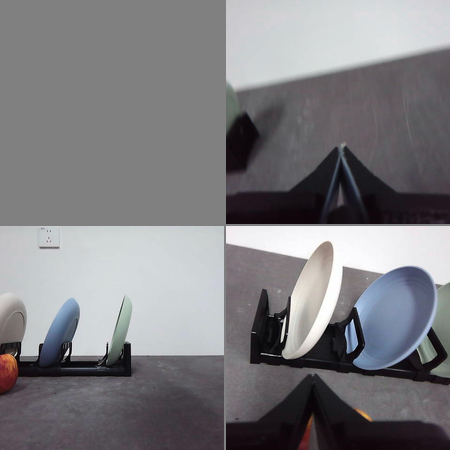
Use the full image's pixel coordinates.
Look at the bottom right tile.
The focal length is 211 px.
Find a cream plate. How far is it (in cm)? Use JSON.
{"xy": [315, 300], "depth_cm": 36.3}
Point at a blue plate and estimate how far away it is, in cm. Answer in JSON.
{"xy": [397, 317], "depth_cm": 38.4}
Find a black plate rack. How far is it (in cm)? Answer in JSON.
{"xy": [313, 354], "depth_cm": 41.8}
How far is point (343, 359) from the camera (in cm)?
40.5
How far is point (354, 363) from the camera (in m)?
0.400
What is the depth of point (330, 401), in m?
0.094
